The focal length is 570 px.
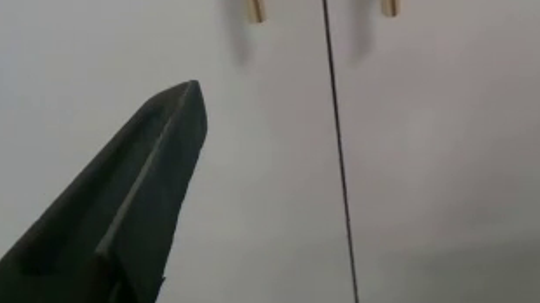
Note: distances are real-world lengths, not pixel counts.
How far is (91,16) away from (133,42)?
2.9 cm

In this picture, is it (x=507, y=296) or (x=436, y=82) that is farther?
(x=507, y=296)

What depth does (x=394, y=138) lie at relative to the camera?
17.06 inches

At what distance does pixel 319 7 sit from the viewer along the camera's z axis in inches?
14.16

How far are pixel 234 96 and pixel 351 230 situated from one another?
7.13 inches

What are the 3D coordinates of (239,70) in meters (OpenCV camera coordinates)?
(-0.019, -0.056, 0.398)

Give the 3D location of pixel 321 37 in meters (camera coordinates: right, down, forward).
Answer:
(0.035, -0.076, 0.375)

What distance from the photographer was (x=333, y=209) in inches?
19.60

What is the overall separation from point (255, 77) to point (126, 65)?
0.09 metres

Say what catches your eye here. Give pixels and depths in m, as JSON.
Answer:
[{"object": "cabinet doors", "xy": [519, 117], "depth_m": 0.408}]

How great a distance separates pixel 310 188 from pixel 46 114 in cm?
20.4

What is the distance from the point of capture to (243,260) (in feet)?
1.81

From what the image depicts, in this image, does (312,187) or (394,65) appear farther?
(312,187)

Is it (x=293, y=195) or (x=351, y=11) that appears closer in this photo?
(x=351, y=11)

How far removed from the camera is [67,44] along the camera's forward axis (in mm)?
393

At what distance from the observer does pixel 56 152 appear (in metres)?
0.46

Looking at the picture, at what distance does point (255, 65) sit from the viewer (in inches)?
15.54

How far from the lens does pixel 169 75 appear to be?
0.41 metres
